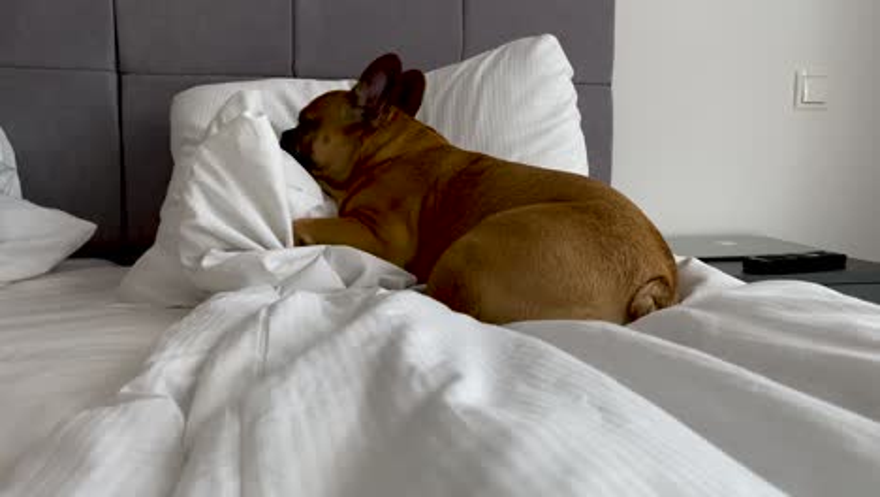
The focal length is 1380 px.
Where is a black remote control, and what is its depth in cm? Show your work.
Location: (794, 264)
Edges: (743, 266), (845, 260)
Apparent size = sqrt((845 - 743)**2 + (266 - 260)**2) = 102 px
True size ~ 15.5 cm
Depth = focal length * true size / apparent size = 1380 * 15.5 / 102 = 209.7 cm
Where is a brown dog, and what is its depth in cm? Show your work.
Location: (472, 213)
Edges: (288, 130), (668, 304)
Apparent size = sqrt((668 - 288)**2 + (304 - 130)**2) = 418 px
True size ~ 53.5 cm
Depth = focal length * true size / apparent size = 1380 * 53.5 / 418 = 176.6 cm
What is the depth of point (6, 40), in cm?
197.1
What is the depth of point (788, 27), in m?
2.445
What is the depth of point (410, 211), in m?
1.862
